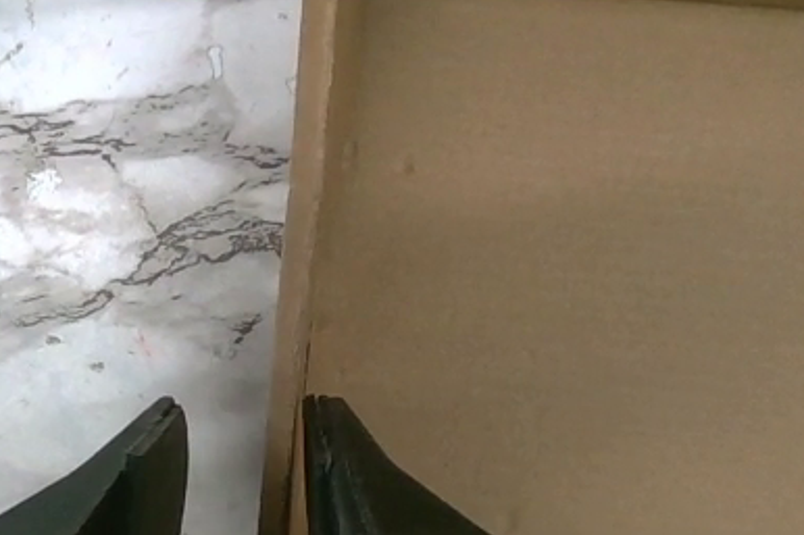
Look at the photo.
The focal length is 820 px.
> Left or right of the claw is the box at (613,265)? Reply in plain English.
To bring the tool in line with the box at (613,265), nudge it right.
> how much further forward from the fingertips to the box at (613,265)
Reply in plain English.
Looking down the gripper's axis, the fingertips are behind the box at (613,265) by 4 cm.
